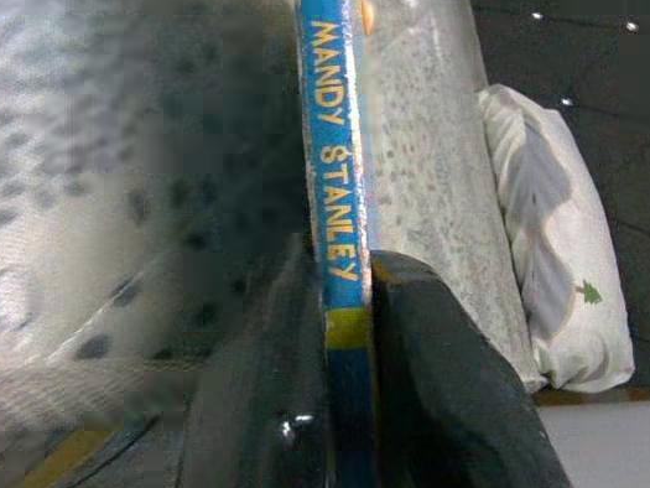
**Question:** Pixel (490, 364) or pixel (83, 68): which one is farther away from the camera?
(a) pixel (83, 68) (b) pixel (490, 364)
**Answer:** a

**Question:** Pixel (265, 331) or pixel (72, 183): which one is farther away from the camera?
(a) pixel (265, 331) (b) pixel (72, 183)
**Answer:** b

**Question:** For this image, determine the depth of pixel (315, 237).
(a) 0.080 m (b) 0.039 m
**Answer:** a

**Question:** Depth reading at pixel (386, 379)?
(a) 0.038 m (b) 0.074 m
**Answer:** b

